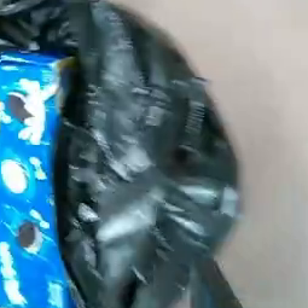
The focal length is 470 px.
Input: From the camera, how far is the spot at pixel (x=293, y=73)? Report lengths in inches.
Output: 12.4 inches from the camera.
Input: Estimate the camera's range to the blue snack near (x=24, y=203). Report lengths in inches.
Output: Estimated at 11.8 inches.
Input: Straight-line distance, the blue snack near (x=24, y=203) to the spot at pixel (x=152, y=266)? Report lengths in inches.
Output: They're about 3.6 inches apart.
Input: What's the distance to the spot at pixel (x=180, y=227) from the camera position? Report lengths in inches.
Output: About 12.4 inches from the camera.
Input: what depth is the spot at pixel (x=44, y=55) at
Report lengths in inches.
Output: Somewhere near 11.3 inches.
